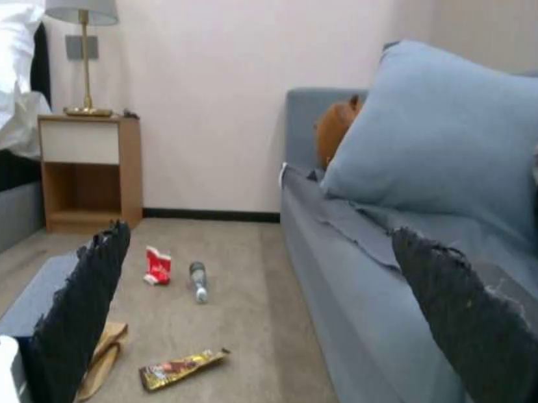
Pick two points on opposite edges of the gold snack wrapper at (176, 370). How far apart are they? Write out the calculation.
True size ≈ 20.6 cm
Edge pixels: (142, 380), (223, 358)
Apparent size = √((223 − 142)² + (380 − 358)²) = 84 px
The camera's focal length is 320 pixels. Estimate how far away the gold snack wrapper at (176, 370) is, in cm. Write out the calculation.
Distance from the camera = focal length × true size ÷ apparent size = 320 × 20.6 ÷ 84 = 78.5 cm
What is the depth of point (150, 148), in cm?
184.7
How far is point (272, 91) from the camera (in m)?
1.771
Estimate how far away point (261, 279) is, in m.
1.230
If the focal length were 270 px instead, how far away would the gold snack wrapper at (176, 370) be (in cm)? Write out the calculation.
Distance from the camera = focal length × true size ÷ apparent size = 270 × 20.6 ÷ 84 = 66.2 cm
